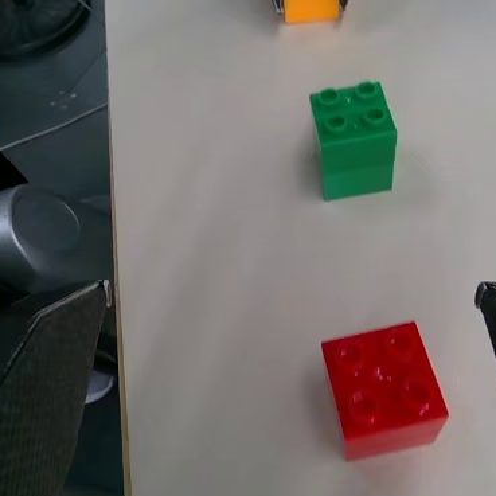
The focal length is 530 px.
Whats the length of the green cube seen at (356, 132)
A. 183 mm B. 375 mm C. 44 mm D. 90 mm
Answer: C. 44 mm
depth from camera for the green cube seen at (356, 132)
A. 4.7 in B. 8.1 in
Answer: B. 8.1 in
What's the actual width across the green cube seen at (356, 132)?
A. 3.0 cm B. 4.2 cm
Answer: A. 3.0 cm
